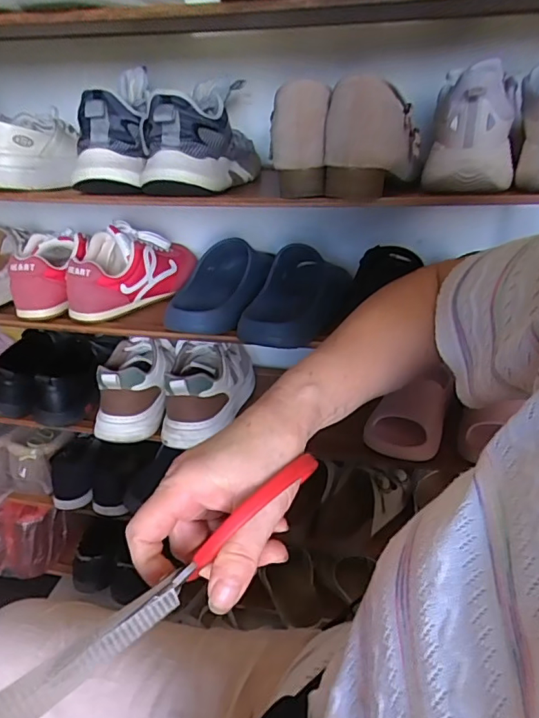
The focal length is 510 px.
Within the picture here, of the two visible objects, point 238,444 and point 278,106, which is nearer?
point 238,444

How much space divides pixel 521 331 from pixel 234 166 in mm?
451

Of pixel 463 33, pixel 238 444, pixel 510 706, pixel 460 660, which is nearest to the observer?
pixel 510 706

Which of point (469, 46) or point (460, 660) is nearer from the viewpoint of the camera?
point (460, 660)

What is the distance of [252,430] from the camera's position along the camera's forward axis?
28.1 cm

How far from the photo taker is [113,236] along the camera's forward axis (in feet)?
2.37

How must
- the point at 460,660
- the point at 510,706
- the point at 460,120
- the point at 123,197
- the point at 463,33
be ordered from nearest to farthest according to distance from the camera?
the point at 510,706 → the point at 460,660 → the point at 460,120 → the point at 123,197 → the point at 463,33

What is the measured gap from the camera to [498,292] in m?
0.30

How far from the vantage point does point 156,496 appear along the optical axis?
0.894 feet

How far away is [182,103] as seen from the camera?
536 millimetres

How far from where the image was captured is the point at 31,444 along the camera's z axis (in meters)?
0.88

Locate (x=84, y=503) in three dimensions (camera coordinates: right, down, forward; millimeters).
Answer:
(-310, 243, 855)

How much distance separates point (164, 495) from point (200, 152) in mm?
410

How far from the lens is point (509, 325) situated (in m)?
0.29

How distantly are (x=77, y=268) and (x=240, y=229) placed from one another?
26.3 centimetres

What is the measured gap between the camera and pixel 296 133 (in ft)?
1.64

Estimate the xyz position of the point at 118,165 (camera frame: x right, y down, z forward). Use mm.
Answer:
(-167, -214, 562)

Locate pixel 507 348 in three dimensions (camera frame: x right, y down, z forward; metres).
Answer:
(0.134, -0.006, 0.287)

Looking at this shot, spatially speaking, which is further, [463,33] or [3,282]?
[3,282]

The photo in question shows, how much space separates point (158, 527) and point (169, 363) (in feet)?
1.81

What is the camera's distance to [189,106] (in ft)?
1.76

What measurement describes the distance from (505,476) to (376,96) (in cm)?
39.9

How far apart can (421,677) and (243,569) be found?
9.4cm
